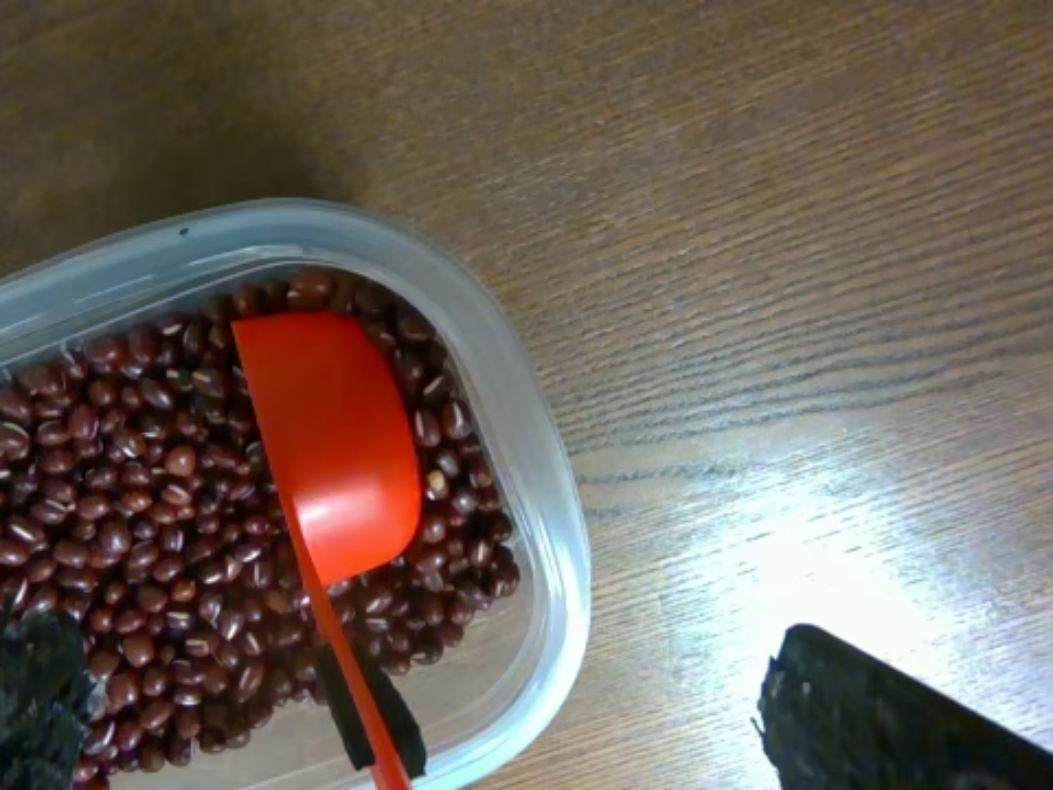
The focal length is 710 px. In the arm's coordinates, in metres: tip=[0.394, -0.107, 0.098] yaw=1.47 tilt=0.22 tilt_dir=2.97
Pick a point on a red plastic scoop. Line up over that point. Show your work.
Red plastic scoop: pixel (334, 424)
Where the gripper would land: (433, 504)
Offset right in the image ~ -0.020 m
Offset up in the image ~ 0.018 m
Image right, in the arm's axes = (cos(yaw), sin(yaw)) = (cos(1.47), sin(1.47)) = (0.101, 0.995)
Image up, in the arm's axes = (-sin(yaw), cos(yaw)) = (-0.995, 0.101)
Move = offset right * image right + offset up * image up = -0.020 * (0.101, 0.995) + 0.018 * (-0.995, 0.101) = (-0.020, -0.018) m
New position = tip + move = (0.394, -0.107) + (-0.020, -0.018) = (0.374, -0.125) m
Length of the move = sqrt((-0.020)**2 + (-0.018)**2) = 0.027 m
Lined up before moving (within 0.02 m)? 0.027 >= 0.02, so no
